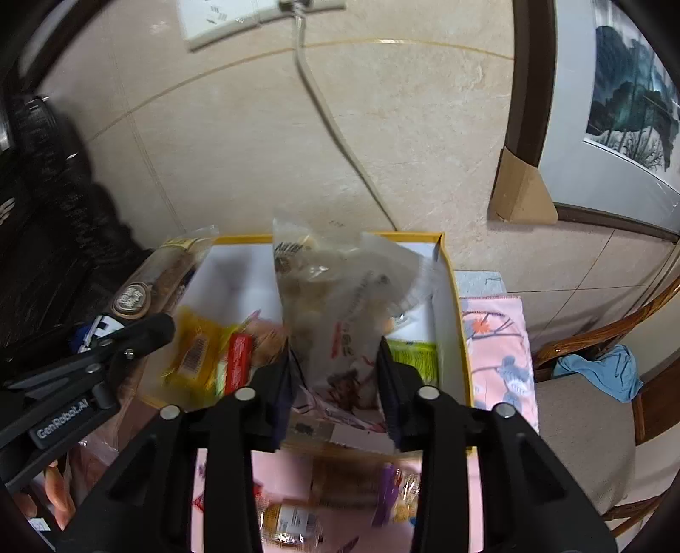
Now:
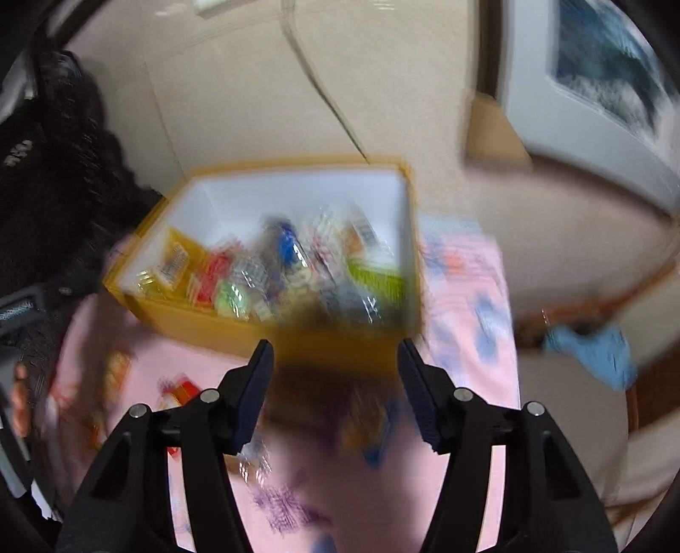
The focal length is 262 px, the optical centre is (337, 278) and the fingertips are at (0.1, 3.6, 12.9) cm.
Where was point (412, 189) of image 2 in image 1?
[450, 265]
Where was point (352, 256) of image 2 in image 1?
[389, 336]
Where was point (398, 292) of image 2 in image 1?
[432, 366]
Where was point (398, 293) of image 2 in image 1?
[432, 367]
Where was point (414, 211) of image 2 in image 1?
[454, 291]
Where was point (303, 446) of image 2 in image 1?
[355, 520]
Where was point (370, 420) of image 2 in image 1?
[415, 493]
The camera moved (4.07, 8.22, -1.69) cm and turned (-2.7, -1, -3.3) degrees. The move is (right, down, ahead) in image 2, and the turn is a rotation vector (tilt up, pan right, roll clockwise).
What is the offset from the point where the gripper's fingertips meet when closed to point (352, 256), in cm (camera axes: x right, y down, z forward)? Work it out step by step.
Same point in image 1: (389, 336)
Lens distortion: small
Without the rotation = (389, 336) rotated by (2.7, 1, 3.3) degrees = (390, 326)
Parallax in y = 326 - 256 = 70 px
Pixels from centre = 326 - 278 = 48 px
Depth = (focal length * move down - pixels from centre * move ahead) / parallax = (262 * 8.22 - 48 * (-1.69)) / 70 = (2153.64 - (-81.12)) / 70 = 2234.76 / 70 = 31.9 cm
Right of the camera = (x - centre x) * depth / focal length = (352 - 337) * 31.9 / 262 = 1.8 cm
Down from the camera = (y - centre y) * depth / focal length = (256 - 278) * 31.9 / 262 = -2.7 cm
From the fingertips = (right, down, depth) - fingertips = (1.8, -2.7, 31.9) - (0.1, 3.6, 12.9) = (1.7, -6.3, 19.0) cm
Is that point where the fingertips would close? no
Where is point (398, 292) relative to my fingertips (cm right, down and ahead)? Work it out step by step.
Same point in image 1: (432, 366)
Lens distortion: too large to triangulate
Depth by eye ≈ 30.4 cm
Right of the camera = (x - centre x) * depth / focal length = (398 - 337) * 30.4 / 262 = 7.1 cm
Down from the camera = (y - centre y) * depth / focal length = (292 - 278) * 30.4 / 262 = 1.6 cm
From the fingertips = (right, down, depth) - fingertips = (7.1, 1.6, 30.4) - (0.1, 3.6, 12.9) = (7.0, -2.0, 17.5) cm
Is that point where the fingertips would close? no
